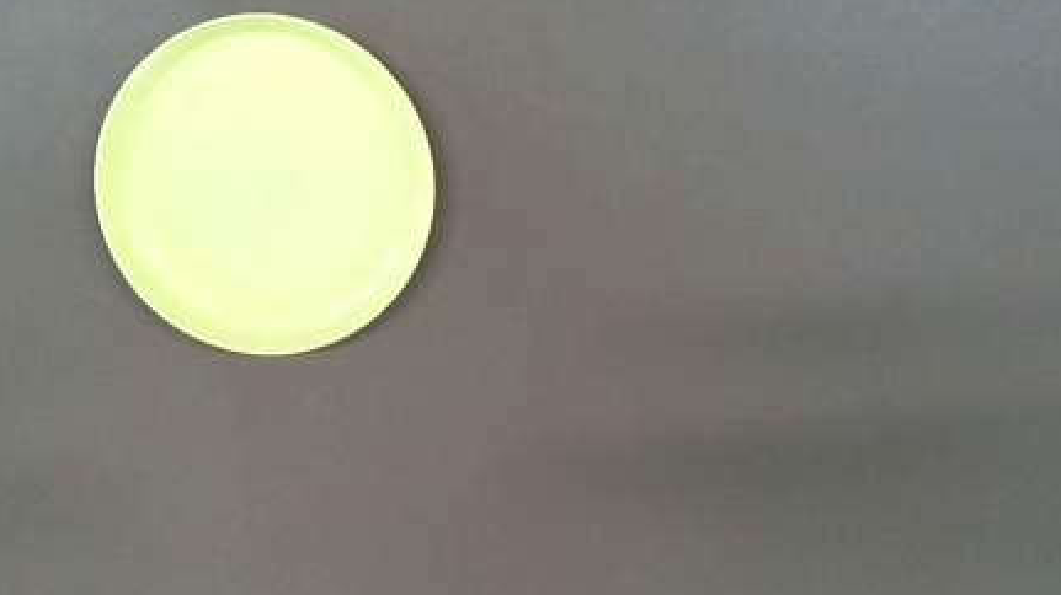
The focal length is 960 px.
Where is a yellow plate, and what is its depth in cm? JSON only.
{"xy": [264, 180], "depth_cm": 52.9}
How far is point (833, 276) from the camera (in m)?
0.546
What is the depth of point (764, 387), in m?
0.562
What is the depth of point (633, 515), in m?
0.581
